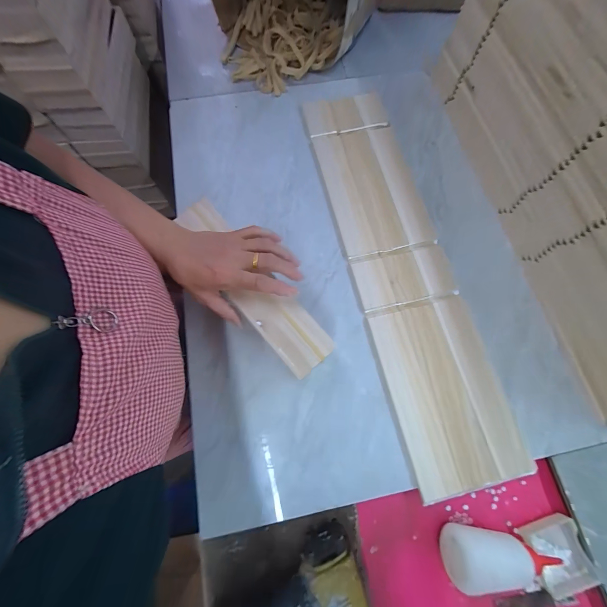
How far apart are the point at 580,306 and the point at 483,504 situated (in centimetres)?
34.6

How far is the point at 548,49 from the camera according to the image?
43.1cm

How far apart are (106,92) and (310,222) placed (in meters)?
0.466

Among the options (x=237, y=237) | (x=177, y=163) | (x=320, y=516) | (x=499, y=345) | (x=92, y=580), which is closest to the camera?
(x=92, y=580)

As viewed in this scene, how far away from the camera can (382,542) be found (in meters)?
0.358

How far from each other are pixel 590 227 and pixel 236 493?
0.616m

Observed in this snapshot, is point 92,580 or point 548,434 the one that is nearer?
point 92,580

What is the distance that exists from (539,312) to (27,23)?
2.871 ft

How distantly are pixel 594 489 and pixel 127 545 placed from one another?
1.896 ft

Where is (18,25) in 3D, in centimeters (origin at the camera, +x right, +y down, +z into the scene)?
(-38.2, -37.3, 34.3)

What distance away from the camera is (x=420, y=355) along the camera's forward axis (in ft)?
1.323

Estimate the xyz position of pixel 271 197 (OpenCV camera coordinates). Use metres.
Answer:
(-0.063, -0.206, 0.495)

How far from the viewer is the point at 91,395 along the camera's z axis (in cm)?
17.4

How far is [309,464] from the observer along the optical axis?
1.197ft

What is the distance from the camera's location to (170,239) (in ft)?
1.002

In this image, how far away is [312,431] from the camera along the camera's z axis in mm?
377

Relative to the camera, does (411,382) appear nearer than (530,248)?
Yes

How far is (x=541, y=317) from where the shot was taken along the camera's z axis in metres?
0.440

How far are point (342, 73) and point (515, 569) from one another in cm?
91.0

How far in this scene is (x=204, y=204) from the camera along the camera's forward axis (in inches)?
14.39

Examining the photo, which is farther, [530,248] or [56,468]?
[530,248]

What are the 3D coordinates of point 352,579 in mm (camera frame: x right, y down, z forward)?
(57, 318, 295)

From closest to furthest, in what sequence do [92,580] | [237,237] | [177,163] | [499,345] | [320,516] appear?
[92,580] < [237,237] < [320,516] < [499,345] < [177,163]
